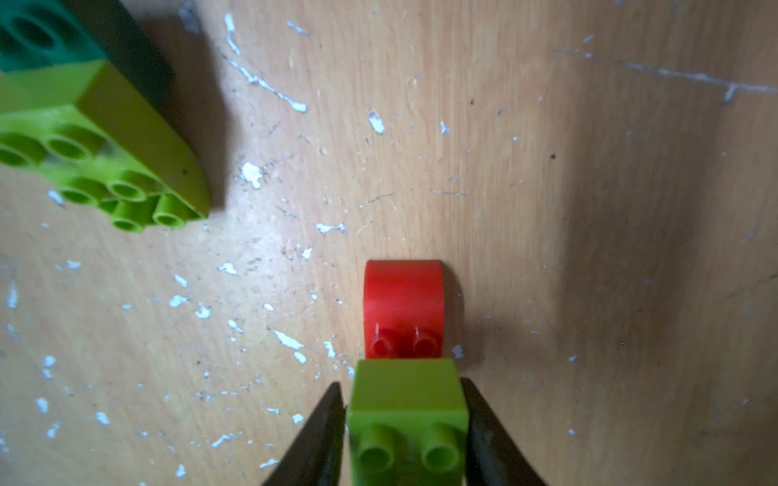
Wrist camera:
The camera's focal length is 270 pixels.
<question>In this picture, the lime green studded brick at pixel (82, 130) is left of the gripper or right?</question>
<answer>left</answer>
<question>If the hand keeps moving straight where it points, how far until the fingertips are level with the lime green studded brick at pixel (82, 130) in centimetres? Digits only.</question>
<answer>1.2</answer>
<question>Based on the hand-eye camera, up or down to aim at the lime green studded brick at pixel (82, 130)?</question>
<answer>up</answer>
